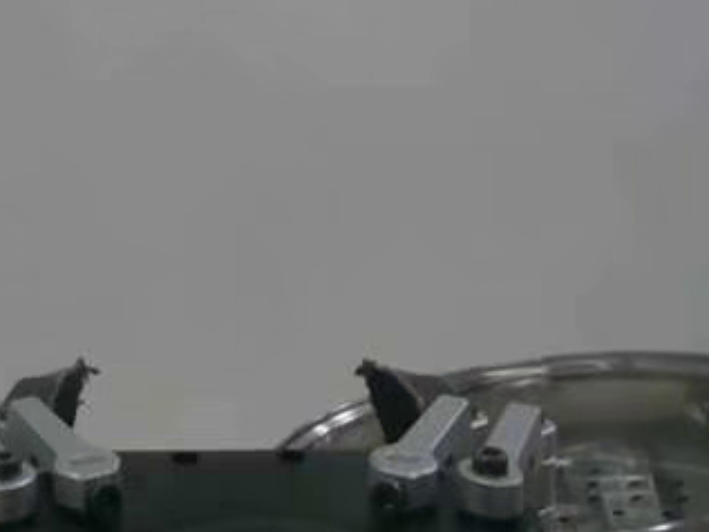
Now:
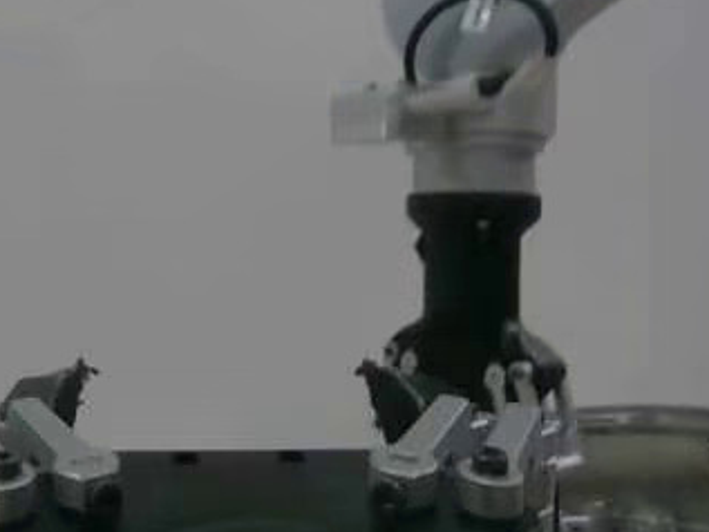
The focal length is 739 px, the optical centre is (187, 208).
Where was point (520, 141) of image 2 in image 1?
moved
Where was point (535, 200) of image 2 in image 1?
moved
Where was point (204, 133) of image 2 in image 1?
[197, 90]
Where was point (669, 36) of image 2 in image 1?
out of view
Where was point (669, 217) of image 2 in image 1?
[655, 174]
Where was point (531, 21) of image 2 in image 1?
moved
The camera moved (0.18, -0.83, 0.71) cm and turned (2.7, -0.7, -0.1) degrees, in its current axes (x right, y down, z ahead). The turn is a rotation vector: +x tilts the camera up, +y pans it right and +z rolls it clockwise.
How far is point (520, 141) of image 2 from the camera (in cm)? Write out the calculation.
Same point in image 1: it moved, so can't triangulate
Estimated depth: about 34.5 cm
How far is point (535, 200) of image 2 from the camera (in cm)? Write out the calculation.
Same point in image 1: it moved, so can't triangulate
Estimated depth: about 36.0 cm
